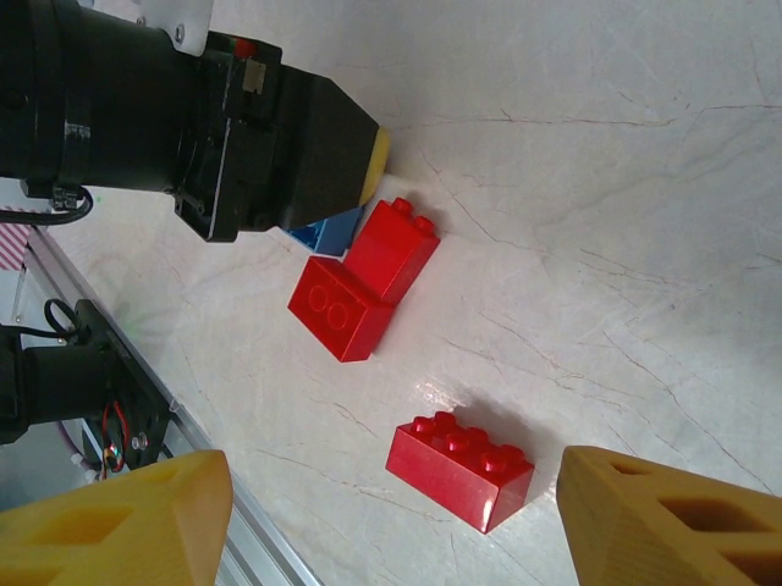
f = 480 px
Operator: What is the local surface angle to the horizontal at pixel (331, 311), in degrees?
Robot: 1°
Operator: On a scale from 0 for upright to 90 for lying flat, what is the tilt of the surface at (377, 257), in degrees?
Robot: 89°
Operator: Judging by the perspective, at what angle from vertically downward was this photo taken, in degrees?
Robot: 38°
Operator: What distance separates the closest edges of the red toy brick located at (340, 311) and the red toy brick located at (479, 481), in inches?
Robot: 1.8 inches
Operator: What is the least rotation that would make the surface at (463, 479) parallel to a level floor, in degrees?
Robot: 2°
